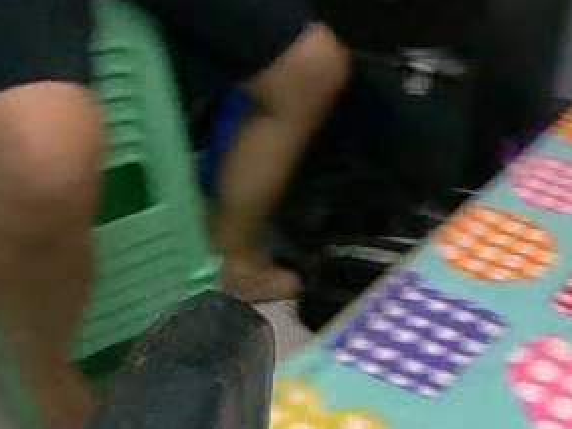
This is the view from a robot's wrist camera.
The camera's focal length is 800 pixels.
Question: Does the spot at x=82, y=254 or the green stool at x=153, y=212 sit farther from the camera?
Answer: the green stool at x=153, y=212

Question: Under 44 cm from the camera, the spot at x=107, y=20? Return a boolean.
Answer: false

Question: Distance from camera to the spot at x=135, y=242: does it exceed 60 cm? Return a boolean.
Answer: true

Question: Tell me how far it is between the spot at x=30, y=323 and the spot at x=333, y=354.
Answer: 39.7 cm

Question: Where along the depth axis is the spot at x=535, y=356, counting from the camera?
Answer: 68.3 cm

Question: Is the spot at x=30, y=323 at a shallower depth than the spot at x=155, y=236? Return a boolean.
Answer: true

